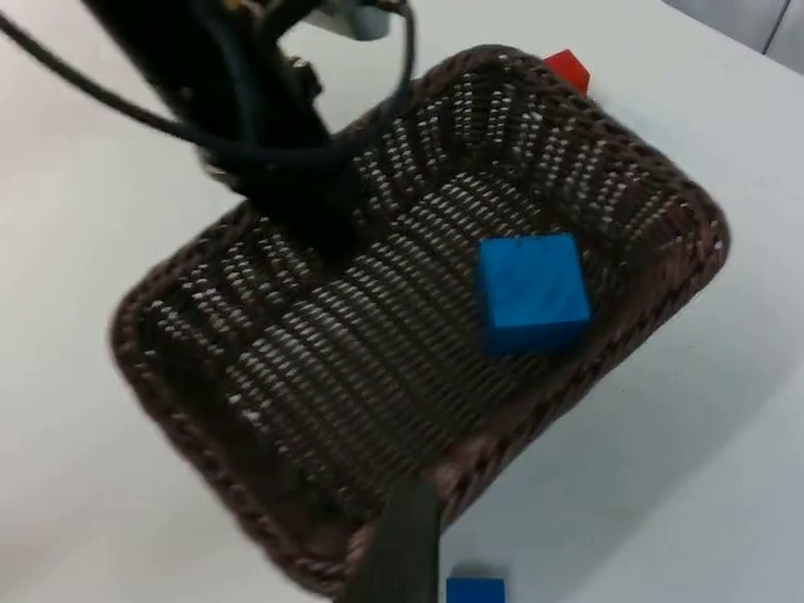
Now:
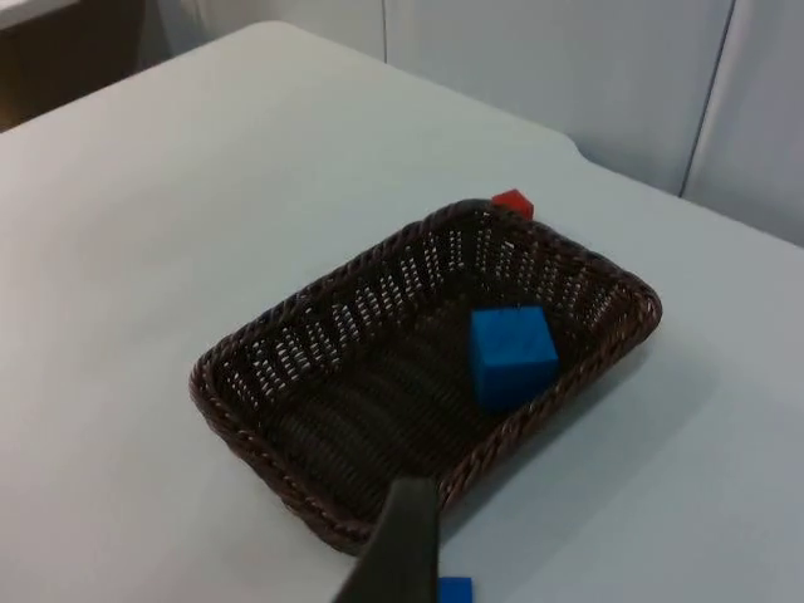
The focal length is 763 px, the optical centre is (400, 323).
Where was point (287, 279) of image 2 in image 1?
hidden
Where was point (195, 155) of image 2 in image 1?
out of view
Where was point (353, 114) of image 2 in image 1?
out of view
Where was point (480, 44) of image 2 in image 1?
out of view
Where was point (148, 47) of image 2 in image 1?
out of view
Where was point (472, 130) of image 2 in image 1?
out of view
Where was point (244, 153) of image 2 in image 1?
out of view
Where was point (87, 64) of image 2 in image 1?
out of view
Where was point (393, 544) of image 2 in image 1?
on the gripper
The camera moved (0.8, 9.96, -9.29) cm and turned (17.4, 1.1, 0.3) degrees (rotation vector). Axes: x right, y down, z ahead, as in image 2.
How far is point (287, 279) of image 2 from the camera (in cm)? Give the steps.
Match in image 1: hidden, so can't triangulate
Depth by eye ≈ 65.9 cm
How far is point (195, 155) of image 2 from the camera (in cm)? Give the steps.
Match in image 1: out of view, so can't triangulate
Depth by eye ≈ 80.5 cm
